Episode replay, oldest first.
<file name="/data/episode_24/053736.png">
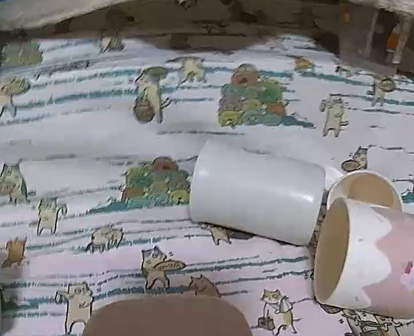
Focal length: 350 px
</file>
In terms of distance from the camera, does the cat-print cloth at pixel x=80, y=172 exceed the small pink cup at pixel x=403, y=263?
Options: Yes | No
Yes
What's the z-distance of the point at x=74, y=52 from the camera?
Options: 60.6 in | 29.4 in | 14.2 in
14.2 in
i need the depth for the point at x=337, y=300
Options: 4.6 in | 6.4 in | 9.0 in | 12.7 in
9.0 in
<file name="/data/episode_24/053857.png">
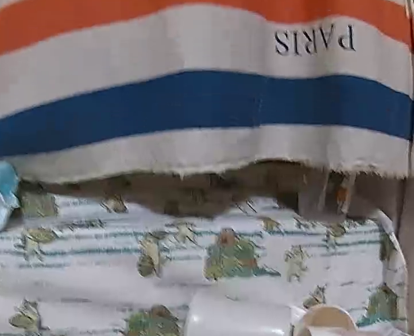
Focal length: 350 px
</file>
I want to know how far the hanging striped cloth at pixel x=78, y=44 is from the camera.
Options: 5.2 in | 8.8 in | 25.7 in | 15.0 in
15.0 in
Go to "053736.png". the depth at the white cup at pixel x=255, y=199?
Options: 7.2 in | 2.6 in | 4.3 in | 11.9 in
11.9 in
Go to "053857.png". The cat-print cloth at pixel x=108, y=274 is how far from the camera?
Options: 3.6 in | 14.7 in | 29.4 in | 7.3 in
14.7 in
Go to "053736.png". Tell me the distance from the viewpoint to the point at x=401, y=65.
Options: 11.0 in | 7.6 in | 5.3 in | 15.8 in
15.8 in
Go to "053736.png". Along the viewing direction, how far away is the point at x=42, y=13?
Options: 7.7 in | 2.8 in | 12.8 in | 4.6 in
12.8 in
